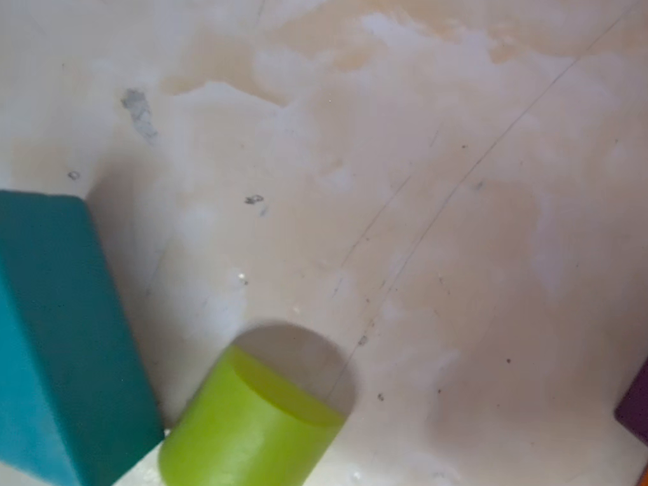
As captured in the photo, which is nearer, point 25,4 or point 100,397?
point 100,397

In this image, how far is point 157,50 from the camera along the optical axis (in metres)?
0.122

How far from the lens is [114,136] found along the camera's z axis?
4.85 inches

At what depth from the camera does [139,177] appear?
0.122 meters

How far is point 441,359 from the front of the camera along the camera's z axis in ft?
0.370

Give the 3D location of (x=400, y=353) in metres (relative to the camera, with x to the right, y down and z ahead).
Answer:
(0.021, 0.028, 0.114)

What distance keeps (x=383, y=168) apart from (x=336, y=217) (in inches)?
0.67

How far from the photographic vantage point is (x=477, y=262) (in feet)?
0.365

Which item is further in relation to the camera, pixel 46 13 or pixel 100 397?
pixel 46 13

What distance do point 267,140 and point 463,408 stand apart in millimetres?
84

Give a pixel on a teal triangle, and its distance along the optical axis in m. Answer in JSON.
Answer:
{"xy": [11, 336], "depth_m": 0.095}

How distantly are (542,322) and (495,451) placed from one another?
0.038 metres

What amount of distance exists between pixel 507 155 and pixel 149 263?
0.313 ft

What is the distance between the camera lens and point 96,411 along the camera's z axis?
0.335ft

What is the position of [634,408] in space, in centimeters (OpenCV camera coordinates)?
(8.7, 4.3, 10.0)

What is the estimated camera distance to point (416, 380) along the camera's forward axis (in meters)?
0.114

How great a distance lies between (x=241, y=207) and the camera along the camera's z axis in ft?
0.392
